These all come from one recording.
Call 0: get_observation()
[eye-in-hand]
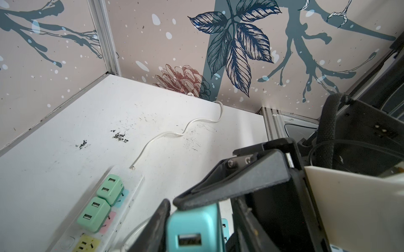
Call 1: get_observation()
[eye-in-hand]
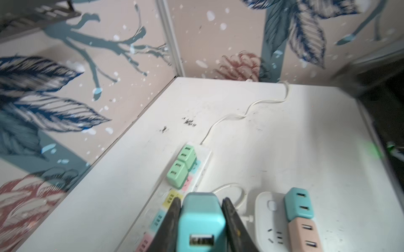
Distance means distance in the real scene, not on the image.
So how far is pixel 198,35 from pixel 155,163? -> approx. 53.3 centimetres
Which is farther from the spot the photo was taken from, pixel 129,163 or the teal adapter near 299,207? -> pixel 129,163
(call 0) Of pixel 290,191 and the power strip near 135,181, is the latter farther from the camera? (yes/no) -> yes
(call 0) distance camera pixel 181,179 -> approx. 37.8 centimetres
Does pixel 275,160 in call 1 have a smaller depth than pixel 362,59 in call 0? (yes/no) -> yes
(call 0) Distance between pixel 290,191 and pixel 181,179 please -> approx. 31.4 centimetres
